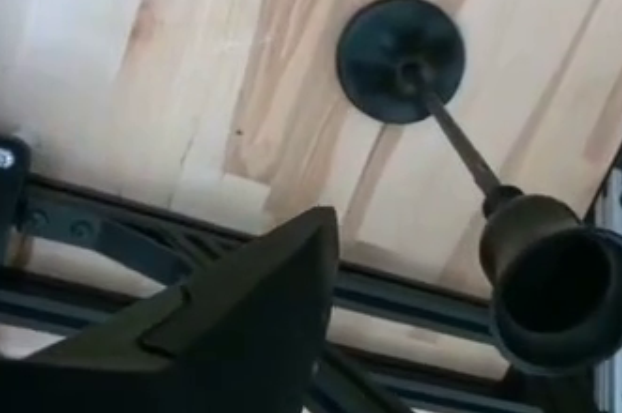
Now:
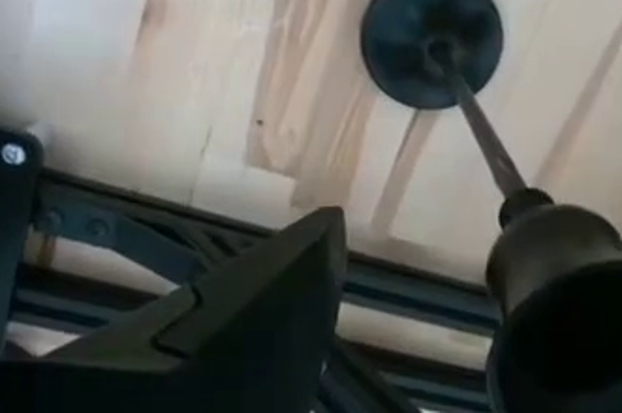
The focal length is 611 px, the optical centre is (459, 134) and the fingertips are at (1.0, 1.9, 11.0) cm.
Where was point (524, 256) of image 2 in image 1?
[509, 232]
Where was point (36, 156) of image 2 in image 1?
[24, 161]
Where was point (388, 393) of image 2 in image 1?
[378, 392]
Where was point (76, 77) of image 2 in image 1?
[63, 87]
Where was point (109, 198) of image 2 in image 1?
[93, 201]
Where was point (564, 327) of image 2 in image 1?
[544, 281]
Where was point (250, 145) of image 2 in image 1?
[228, 154]
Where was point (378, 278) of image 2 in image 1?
[349, 280]
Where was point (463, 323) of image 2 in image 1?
[425, 320]
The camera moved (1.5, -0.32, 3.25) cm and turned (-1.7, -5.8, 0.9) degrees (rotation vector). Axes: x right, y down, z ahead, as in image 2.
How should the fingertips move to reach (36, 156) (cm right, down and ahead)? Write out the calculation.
Same point in image 1: (24, 161)
Lens distortion: small
Without the rotation = (24, 161) rotated by (1.7, 5.8, -0.9) degrees = (112, 148)
Parallax in x = 112 − 36 = 76 px
Pixels from centre = 112 − 459 = -347 px
Depth = (focal length × move right − pixels from centre × move ahead) ÷ parallax = (611 × 1.5 − (-347) × 3.25) ÷ 76 = (916.5 − (-1127.75)) ÷ 76 = 2044.25 ÷ 76 = 26.9 cm
Right of the camera ≈ -18.8 cm
Down from the camera ≈ 1.0 cm
From the fingertips = (right, down, depth) − fingertips = (-18.8, 1.0, 26.9) − (1.0, 1.9, 11.0) = (-19.8, -0.9, 15.9) cm
If I closed now, would that point be between the fingertips? no
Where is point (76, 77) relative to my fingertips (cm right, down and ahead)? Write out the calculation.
Same point in image 1: (63, 87)
Lens distortion: small
Without the rotation = (63, 87) rotated by (1.7, 5.8, -0.9) degrees = (144, 77)
Parallax in x = 144 − 76 = 68 px
Pixels from centre = 144 − 459 = -315 px
Depth = (focal length × move right − pixels from centre × move ahead) ÷ parallax = (611 × 1.5 − (-315) × 3.25) ÷ 68 = (916.5 − (-1023.75)) ÷ 68 = 1940.25 ÷ 68 = 28.5 cm
Right of the camera ≈ -18.1 cm
Down from the camera ≈ -2.7 cm
From the fingertips = (right, down, depth) − fingertips = (-18.1, -2.7, 28.5) − (1.0, 1.9, 11.0) = (-19.1, -4.6, 17.5) cm
If I closed now, would that point be between the fingertips? no
